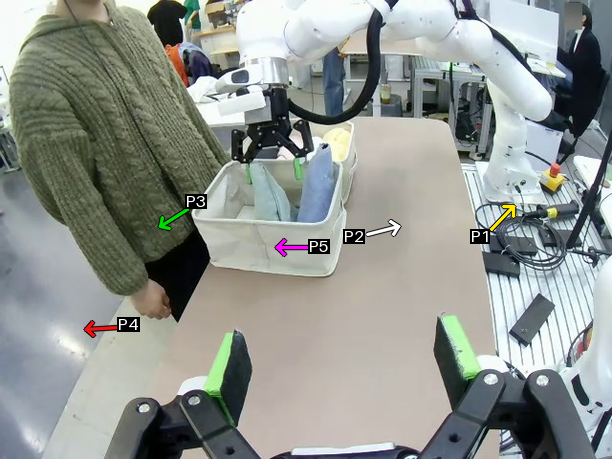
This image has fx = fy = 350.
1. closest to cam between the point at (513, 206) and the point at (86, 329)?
Looks like the point at (513, 206).
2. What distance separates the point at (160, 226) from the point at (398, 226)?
Roughly 55.5 cm.
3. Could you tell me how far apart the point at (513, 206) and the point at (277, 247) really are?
I'd say 90.8 cm.
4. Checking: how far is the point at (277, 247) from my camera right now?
Estimated at 67.9 cm.
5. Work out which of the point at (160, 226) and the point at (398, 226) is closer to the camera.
The point at (160, 226) is nearer the lens.
